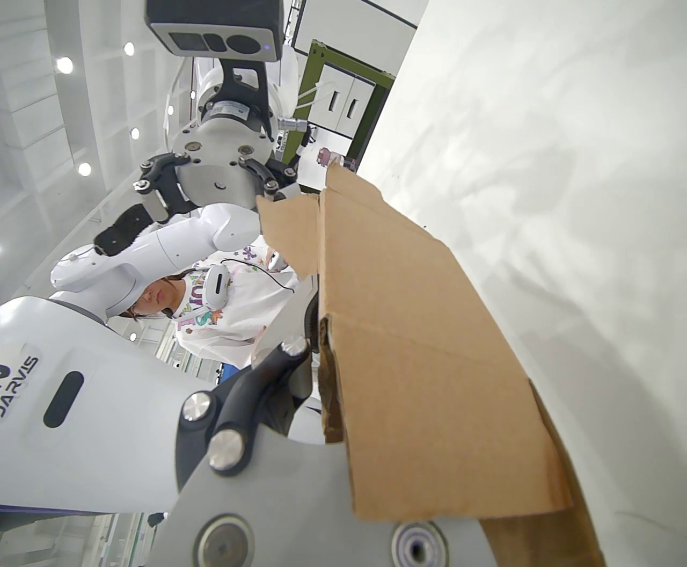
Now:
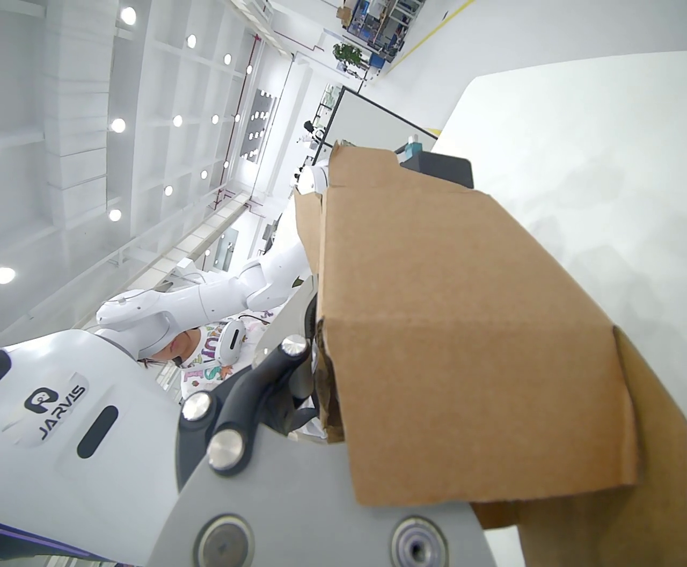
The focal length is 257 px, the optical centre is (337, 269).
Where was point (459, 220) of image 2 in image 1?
moved
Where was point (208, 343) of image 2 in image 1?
[194, 292]
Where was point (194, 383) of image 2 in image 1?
[188, 331]
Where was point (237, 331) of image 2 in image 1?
[220, 275]
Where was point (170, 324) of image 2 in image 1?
[135, 276]
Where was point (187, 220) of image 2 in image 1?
hidden
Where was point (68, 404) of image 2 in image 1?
[22, 376]
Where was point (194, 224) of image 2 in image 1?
hidden
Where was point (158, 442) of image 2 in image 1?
[136, 400]
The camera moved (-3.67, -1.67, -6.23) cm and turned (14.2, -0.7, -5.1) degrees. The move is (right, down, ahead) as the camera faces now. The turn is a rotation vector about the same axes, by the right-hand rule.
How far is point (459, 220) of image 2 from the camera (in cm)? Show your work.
Match in image 1: it moved, so can't triangulate
Depth ≈ 10.3 cm
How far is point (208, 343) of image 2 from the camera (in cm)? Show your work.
Match in image 1: (194, 292)
Lens distortion: small
Corrected for the turn = (194, 292) rotated by (-14.2, 0.7, 5.1) degrees = (187, 345)
Shift in x = 187 - 208 = -21 px
Pixels from centre = 187 - 337 = -150 px
Depth = (focal length * move right - pixels from centre * move ahead) / shift = (257 * (-3.67) - (-150) * (-6.23)) / (-21) = (-943.19 - 934.5) / (-21) = -1877.69 / (-21) = 89.4 cm
